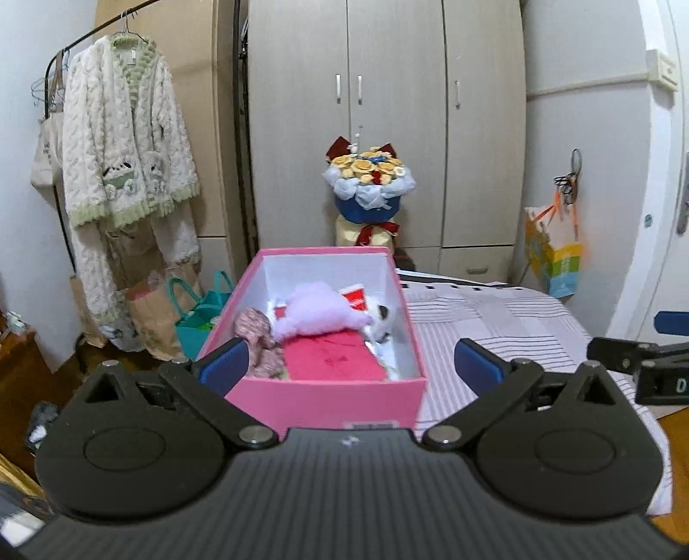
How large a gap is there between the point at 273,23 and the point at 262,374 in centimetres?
112.7

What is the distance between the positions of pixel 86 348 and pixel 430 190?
1.769m

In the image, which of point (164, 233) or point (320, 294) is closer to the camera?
point (320, 294)

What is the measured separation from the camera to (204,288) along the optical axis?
1.417 meters

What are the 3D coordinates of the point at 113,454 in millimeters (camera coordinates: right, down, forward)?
(-47, 38, 43)

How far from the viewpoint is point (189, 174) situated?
1065 mm

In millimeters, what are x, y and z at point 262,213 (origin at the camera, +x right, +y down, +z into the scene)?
(-315, -197, 1157)

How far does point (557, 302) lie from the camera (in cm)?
56.8

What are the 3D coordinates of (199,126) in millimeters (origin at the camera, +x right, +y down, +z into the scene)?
(-596, -562, 1105)

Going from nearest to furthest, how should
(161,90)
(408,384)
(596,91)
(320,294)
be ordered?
(408,384) → (320,294) → (596,91) → (161,90)

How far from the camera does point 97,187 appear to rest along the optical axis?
0.691m

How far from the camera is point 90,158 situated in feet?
2.147

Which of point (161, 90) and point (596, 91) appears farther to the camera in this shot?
point (161, 90)

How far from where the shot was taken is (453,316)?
1.727 feet

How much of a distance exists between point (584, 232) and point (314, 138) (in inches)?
37.24

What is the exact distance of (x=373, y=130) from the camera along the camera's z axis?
1060 millimetres

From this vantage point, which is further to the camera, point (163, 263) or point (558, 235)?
point (163, 263)

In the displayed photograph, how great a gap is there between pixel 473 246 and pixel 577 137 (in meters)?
0.622

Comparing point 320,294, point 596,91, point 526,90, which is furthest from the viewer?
point 526,90

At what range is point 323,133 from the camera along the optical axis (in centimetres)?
105.6

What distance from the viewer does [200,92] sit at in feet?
3.435

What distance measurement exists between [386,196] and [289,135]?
44.3 cm

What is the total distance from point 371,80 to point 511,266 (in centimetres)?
97.3
